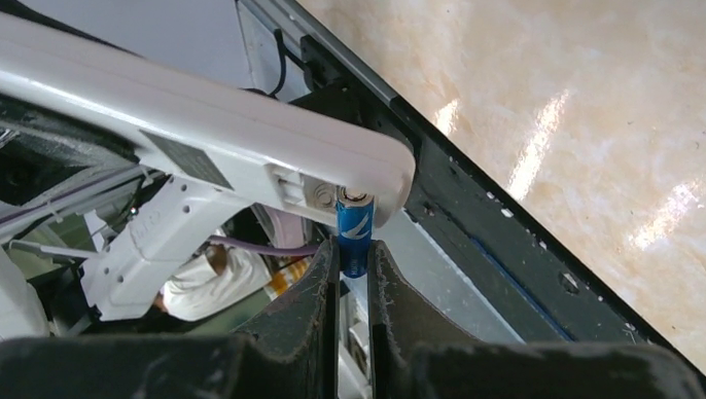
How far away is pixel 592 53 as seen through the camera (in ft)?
0.695

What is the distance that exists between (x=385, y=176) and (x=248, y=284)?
3085 mm

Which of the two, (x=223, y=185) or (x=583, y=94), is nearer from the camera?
(x=223, y=185)

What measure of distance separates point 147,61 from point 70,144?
0.115 feet

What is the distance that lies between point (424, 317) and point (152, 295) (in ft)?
1.446

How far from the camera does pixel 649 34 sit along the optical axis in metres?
0.184

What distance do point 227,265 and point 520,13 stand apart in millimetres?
2938

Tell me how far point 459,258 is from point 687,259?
21.0cm

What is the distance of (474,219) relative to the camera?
14.60 inches

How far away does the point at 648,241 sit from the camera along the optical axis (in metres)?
0.236

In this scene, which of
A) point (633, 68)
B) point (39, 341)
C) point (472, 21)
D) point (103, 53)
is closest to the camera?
point (39, 341)

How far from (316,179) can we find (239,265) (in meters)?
2.990

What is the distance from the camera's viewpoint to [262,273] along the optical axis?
10.217ft

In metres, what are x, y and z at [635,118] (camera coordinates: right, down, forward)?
(0.138, -0.039, 0.209)

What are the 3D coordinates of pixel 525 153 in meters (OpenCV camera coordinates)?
(0.113, -0.030, 0.286)

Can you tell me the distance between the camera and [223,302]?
2.970 metres

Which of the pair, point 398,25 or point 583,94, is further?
point 398,25

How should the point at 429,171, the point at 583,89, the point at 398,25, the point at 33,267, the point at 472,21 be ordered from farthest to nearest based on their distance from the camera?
the point at 33,267 > the point at 429,171 > the point at 398,25 > the point at 472,21 > the point at 583,89

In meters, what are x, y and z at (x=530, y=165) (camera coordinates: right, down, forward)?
(0.117, -0.023, 0.287)

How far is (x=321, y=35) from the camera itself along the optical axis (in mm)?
458

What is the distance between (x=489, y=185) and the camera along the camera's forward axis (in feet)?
1.106

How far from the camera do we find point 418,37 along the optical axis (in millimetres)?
323

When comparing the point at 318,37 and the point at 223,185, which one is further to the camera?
the point at 318,37
